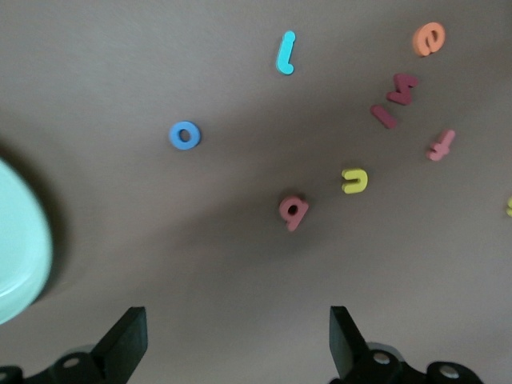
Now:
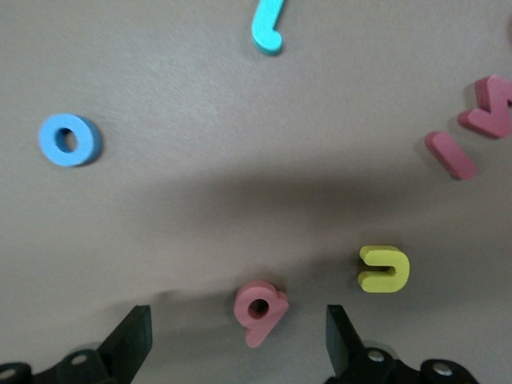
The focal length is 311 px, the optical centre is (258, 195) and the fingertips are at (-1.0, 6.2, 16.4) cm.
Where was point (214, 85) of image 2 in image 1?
[258, 95]
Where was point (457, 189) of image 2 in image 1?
[388, 133]
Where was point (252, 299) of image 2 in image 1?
[289, 206]
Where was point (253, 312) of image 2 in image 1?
[290, 212]
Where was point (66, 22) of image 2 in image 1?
[177, 71]
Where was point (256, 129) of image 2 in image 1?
[281, 115]
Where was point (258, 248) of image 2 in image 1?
[289, 178]
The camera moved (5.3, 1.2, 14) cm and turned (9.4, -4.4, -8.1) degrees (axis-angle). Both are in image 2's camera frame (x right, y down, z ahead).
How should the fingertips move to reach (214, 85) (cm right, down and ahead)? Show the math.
Match in image 1: (258, 95)
Lens distortion: small
Corrected for the turn = (258, 95) rotated by (-9.4, 4.4, 8.1) degrees = (292, 151)
Shift in x = 292 - 214 = 78 px
Pixels from centre = 292 - 258 = 34 px
Depth = (focal length · move right - pixels from centre · move ahead) / shift = (311 · 5.3 - 34 · 14) / 78 = (1648.3 - 476) / 78 = 1172.3 / 78 = 15.0 cm
Right of the camera = (x - centre x) · depth / focal length = (214 - 258) · 15.0 / 311 = -2.1 cm
Down from the camera = (y - centre y) · depth / focal length = (85 - 195) · 15.0 / 311 = -5.3 cm
From the fingertips = (right, down, depth) - fingertips = (-2.1, -5.3, 15.0) - (-1.0, 6.2, 16.4) = (-1.1, -11.5, -1.4) cm
Would closing now pinch that exact spot? no
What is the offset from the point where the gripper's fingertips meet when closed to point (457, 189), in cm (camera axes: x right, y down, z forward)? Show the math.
Match in image 1: (388, 133)
Lens distortion: small
Corrected for the turn = (388, 133) rotated by (-9.4, 4.4, 8.1) degrees = (419, 204)
Shift in x = 419 - 457 = -38 px
Pixels from centre = 419 - 258 = 161 px
Depth = (focal length · move right - pixels from centre · move ahead) / shift = (311 · 5.3 - 161 · 14) / (-38) = (1648.3 - 2254) / (-38) = -605.7 / (-38) = 15.9 cm
Right of the camera = (x - centre x) · depth / focal length = (457 - 258) · 15.9 / 311 = 10.2 cm
Down from the camera = (y - centre y) · depth / focal length = (189 - 195) · 15.9 / 311 = -0.3 cm
From the fingertips = (right, down, depth) - fingertips = (10.2, -0.3, 15.9) - (-1.0, 6.2, 16.4) = (11.2, -6.5, -0.5) cm
Would closing now pinch that exact spot? no
